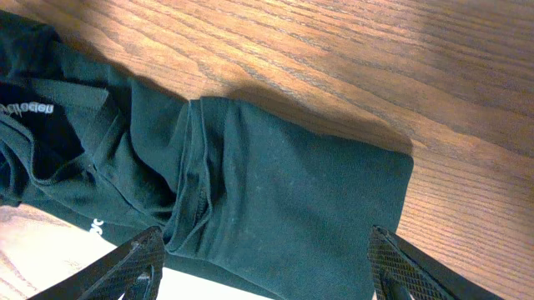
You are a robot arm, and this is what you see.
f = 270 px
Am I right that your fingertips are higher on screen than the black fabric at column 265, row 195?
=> No.
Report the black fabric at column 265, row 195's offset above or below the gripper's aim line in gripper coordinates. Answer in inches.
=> Shift 1.8 in down.
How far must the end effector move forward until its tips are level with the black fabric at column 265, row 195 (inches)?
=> Estimated 3.9 in.
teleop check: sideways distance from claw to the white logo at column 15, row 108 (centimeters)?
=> Probably 21.6 cm to the left.
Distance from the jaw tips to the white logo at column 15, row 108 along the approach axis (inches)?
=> 6.0 in.
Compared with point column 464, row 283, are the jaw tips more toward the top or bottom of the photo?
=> The jaw tips are nearer the top of the photo than point column 464, row 283.
